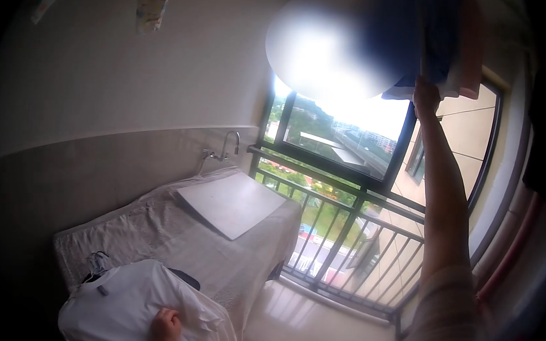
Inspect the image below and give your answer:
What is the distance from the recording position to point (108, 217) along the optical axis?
592 mm

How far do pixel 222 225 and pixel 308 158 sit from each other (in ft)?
2.940

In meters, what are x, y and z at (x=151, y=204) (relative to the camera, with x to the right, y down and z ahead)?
(-0.551, 0.152, 0.776)

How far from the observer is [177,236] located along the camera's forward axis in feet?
2.247

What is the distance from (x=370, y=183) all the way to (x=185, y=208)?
119.9 centimetres

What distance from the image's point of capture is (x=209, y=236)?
0.745m

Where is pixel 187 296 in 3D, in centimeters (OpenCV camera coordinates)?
(-23.9, 34.6, 43.3)

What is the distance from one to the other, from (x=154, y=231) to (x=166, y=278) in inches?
10.66

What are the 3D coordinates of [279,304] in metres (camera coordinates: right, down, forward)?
(0.060, 1.326, 1.644)

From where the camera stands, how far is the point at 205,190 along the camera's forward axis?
40.03 inches

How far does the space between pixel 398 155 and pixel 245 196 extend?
3.343 feet

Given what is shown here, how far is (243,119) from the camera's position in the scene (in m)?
1.365

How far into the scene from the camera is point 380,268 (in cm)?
245.9

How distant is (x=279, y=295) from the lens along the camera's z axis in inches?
63.36

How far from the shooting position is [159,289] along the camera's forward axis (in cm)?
41.7

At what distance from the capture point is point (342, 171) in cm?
142.3
